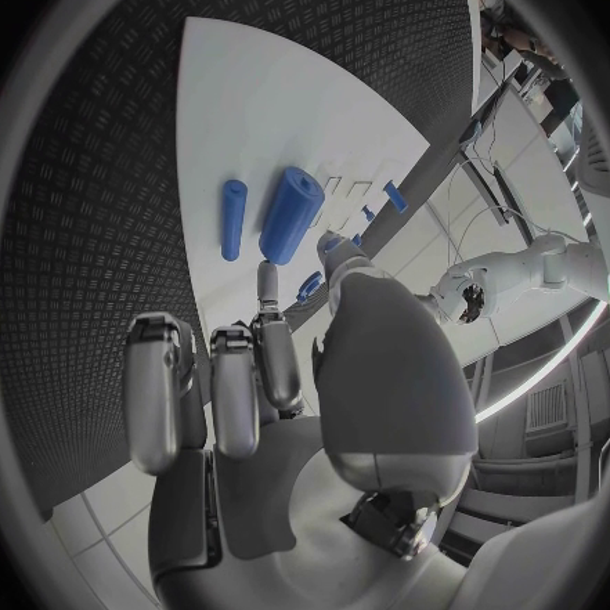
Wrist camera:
please estimate depth for point <336, 144>
129 millimeters
In the actual world, point <336, 144> is how far from point <172, 190>?
123 millimeters
is point <252, 209> behind point <172, 190> depth-wise
(Y/N)
Y
